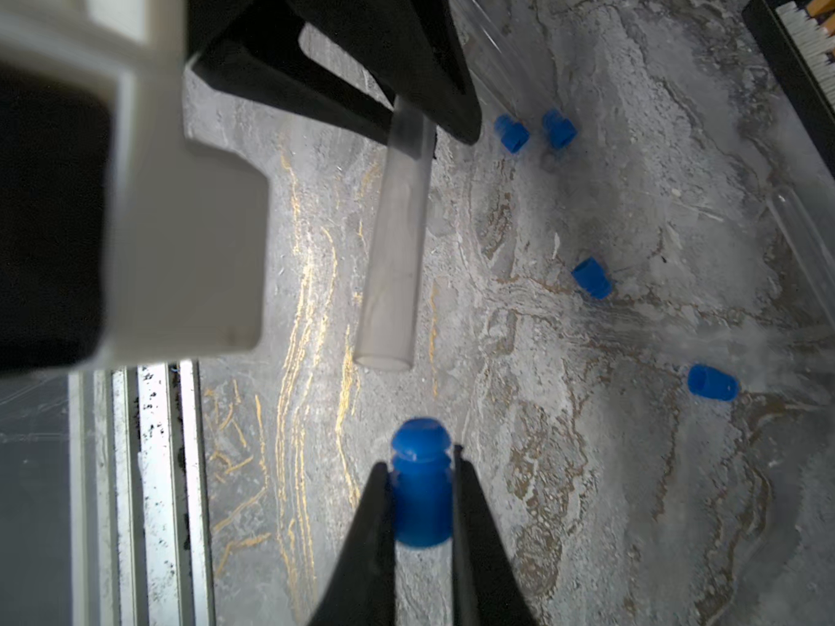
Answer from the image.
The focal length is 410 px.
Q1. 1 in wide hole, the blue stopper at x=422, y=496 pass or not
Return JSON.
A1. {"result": true}

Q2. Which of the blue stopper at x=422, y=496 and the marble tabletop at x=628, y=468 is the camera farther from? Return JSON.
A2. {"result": "marble tabletop"}

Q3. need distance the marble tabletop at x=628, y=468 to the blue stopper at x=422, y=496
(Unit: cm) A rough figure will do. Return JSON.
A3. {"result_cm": 20}

